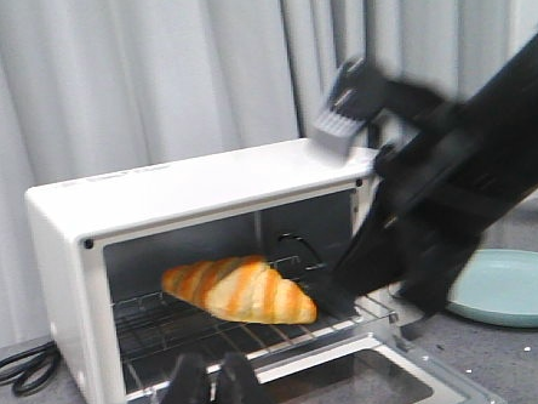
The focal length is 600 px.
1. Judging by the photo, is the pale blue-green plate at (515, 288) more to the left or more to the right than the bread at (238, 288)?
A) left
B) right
B)
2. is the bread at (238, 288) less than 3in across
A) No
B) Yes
B)
